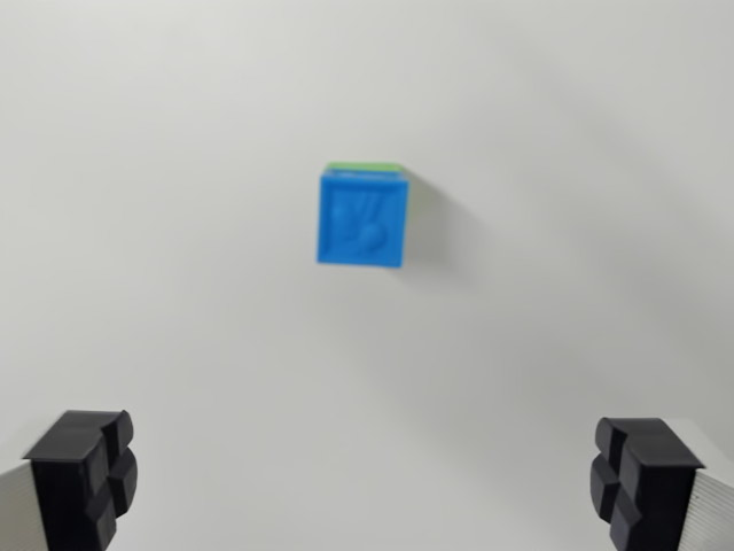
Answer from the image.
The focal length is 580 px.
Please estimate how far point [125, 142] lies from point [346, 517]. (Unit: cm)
Estimated: 36.5 cm.
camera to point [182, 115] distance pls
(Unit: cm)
Point [182, 115] sits about 42.9 cm away.
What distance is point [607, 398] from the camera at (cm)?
Close to 49.4 cm.
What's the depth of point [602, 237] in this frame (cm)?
Around 45.5 cm.
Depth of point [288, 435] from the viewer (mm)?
That's 501 mm.
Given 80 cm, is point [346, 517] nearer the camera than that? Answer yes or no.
Yes
